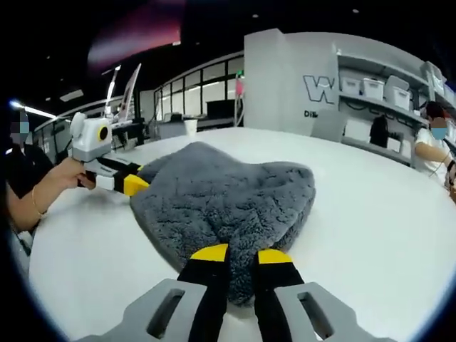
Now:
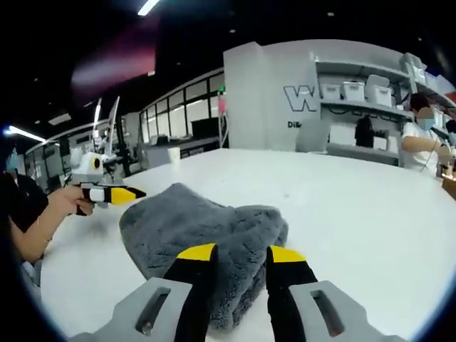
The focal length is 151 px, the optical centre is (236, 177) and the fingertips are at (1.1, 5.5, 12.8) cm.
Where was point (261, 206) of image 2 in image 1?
[292, 164]
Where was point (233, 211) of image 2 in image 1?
[260, 167]
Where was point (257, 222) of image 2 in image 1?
[288, 180]
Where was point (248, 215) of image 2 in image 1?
[277, 171]
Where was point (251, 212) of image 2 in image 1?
[281, 169]
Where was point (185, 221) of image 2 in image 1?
[207, 171]
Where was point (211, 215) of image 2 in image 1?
[235, 168]
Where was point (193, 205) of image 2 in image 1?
[215, 157]
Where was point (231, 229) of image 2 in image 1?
[259, 184]
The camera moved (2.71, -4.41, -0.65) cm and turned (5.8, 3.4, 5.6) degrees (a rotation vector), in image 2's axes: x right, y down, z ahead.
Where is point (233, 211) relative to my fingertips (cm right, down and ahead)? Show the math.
Match in image 1: (260, 167)
Lens distortion: small
Corrected for the turn = (260, 167) rotated by (-5.8, -3.4, -5.6) degrees = (251, 180)
Shift in y = 180 - 211 = -31 px
Pixels from centre = 180 - 177 = 3 px
Depth = (focal length * move down - pixels from centre * move ahead) / shift = (151 * (-4.41) - 3 * (-0.65)) / (-31) = (-665.91 - (-1.95)) / (-31) = -663.96 / (-31) = 21.4 cm
Right of the camera = (x - centre x) * depth / focal length = (233 - 236) * 21.4 / 151 = -0.4 cm
Down from the camera = (y - centre y) * depth / focal length = (211 - 177) * 21.4 / 151 = 4.8 cm
From the fingertips = (right, down, depth) - fingertips = (-0.4, 4.8, 21.4) - (1.1, 5.5, 12.8) = (-1.5, -0.7, 8.6) cm
Between the fingers? no
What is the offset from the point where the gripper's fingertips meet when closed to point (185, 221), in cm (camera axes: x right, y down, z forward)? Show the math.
Match in image 1: (207, 171)
Lens distortion: too large to triangulate
Depth ~ 18.6 cm
Right of the camera ~ -6.8 cm
Down from the camera ~ 5.7 cm
From the fingertips = (right, down, depth) - fingertips = (-6.8, 5.7, 18.6) - (1.1, 5.5, 12.8) = (-7.9, 0.2, 5.8) cm
Between the fingers? no
